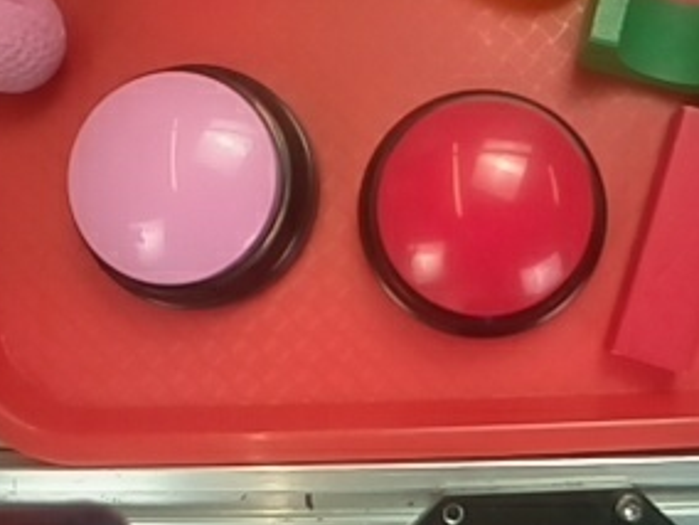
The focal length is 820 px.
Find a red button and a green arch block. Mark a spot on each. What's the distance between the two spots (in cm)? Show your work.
Red button: at (481, 200), depth ≈ 26.8 cm
Green arch block: at (680, 33), depth ≈ 28.8 cm
Difference across the image ≈ 9.4 cm
Depth difference = 28.8 − 26.8 = 2.0 cm
Straight-line distance = √(difference across the image² + depth difference²) = √(9.4² + 2.0²) = 9.6 cm
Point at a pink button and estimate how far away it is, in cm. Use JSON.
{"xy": [183, 181], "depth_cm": 25.7}
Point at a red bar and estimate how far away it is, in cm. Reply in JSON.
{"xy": [685, 232], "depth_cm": 28.5}
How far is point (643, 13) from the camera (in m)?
0.28
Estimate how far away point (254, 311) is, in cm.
28.8
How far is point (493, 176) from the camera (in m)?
0.27
